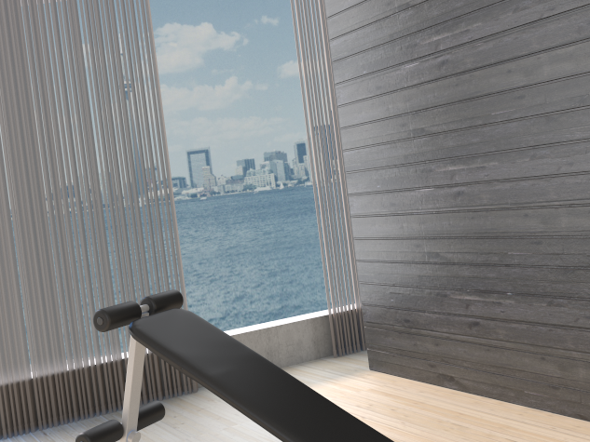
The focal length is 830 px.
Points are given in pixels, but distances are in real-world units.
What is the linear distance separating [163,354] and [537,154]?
5.69ft

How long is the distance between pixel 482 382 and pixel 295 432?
5.08 ft

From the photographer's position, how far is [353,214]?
468 cm

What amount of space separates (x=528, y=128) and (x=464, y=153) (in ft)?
1.35

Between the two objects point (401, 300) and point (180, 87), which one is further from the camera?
point (180, 87)

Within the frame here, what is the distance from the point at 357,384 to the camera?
14.6 feet

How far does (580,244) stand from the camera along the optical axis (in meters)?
3.30

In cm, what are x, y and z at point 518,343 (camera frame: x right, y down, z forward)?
(99, 54, 368)

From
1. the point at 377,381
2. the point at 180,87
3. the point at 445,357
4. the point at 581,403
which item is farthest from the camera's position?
the point at 180,87

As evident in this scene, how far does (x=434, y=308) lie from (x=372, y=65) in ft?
4.29

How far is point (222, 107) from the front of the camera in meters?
33.8

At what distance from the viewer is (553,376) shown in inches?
139

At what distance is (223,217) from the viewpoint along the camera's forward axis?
33965mm

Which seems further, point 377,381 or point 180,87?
point 180,87

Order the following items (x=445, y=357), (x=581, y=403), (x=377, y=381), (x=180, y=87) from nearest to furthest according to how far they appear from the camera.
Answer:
(x=581, y=403) → (x=445, y=357) → (x=377, y=381) → (x=180, y=87)

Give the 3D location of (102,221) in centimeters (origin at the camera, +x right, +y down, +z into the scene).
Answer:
(-104, 0, 449)

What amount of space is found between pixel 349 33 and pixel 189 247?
2996 centimetres

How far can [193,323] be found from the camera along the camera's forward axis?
3.09 meters

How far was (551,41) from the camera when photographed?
10.8 ft

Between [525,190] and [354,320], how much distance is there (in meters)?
1.99

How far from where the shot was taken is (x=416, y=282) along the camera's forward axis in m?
4.26

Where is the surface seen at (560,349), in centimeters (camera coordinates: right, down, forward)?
(111, 54, 347)

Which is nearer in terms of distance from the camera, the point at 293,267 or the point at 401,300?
the point at 401,300
